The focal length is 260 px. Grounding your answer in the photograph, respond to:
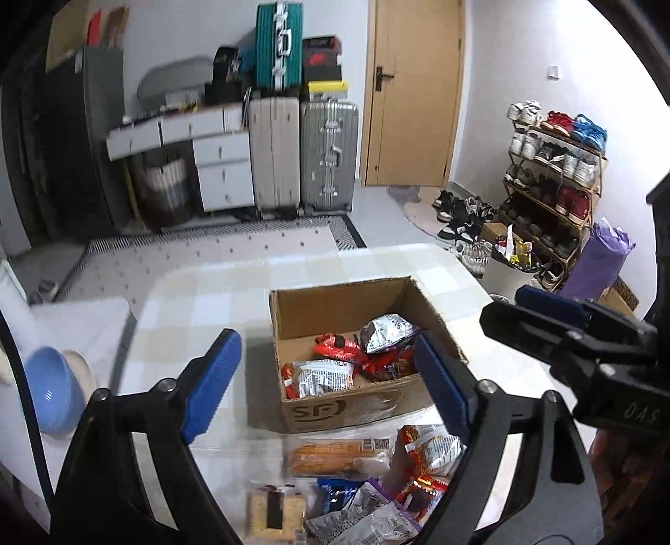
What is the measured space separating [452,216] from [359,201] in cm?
73.7

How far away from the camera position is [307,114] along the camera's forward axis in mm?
1360

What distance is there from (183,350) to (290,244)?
3.613 feet

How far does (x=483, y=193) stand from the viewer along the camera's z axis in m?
2.05

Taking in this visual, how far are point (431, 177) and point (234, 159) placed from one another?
1.94 metres

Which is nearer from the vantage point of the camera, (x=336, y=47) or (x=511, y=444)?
(x=511, y=444)

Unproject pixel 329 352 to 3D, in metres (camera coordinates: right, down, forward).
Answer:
(0.001, 0.114, 0.318)

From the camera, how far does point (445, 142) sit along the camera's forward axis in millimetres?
2227

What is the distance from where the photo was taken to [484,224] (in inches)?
57.64

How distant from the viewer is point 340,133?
1457 mm

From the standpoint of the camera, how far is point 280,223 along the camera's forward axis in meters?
1.64

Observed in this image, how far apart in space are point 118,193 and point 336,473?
2103mm

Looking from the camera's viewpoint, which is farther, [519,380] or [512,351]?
[512,351]

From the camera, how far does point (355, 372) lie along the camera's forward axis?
334 millimetres

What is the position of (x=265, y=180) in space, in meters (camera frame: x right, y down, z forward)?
(-0.403, -0.528, 1.547)

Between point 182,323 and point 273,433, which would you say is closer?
point 273,433

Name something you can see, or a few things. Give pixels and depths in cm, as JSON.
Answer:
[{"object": "cardboard box", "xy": [356, 409], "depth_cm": 24.1}]

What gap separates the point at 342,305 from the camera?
1.195ft
